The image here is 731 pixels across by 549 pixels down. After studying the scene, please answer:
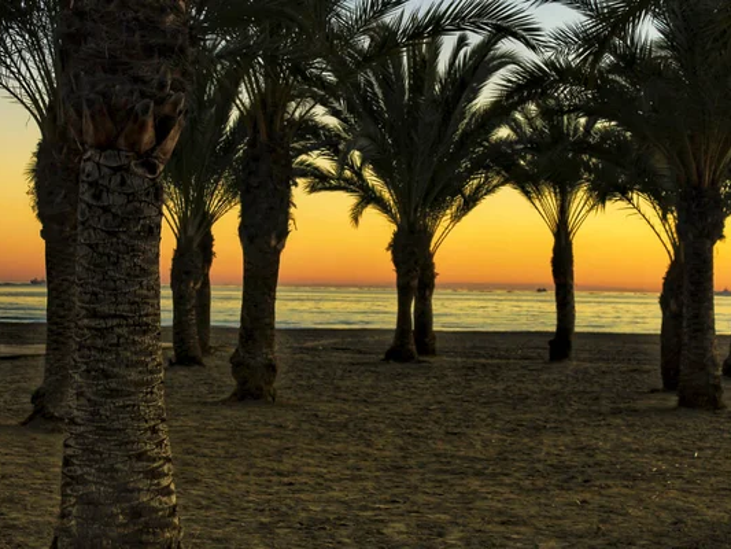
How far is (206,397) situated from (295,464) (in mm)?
5432

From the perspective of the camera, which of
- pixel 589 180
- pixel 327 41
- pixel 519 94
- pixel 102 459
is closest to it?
pixel 102 459

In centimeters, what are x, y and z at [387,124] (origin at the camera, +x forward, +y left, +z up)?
(1984, -46, 318)

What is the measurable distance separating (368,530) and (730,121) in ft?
27.0

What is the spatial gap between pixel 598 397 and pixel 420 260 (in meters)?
7.54

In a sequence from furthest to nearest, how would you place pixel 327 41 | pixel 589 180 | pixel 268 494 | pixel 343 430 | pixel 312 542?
pixel 589 180 > pixel 343 430 > pixel 327 41 > pixel 268 494 > pixel 312 542

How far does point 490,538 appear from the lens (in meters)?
6.50

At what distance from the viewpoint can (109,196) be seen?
488 centimetres

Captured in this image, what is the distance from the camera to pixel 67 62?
5114mm

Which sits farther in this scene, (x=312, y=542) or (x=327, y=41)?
(x=327, y=41)

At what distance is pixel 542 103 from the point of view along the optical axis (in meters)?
15.9

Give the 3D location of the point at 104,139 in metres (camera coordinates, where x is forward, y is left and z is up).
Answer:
(4.87, 1.35, 0.70)

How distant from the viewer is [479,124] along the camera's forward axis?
773 inches

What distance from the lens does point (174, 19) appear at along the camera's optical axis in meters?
5.12

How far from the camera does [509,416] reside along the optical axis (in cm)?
1282

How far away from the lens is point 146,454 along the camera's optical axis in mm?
4966

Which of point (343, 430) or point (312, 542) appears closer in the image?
point (312, 542)

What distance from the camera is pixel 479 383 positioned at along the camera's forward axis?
680 inches

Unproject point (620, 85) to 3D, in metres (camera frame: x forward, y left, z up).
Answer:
(13.11, -3.56, 2.63)

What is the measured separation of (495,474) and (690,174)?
637cm

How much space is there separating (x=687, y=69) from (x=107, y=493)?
9.98 meters

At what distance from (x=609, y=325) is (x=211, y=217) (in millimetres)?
36395
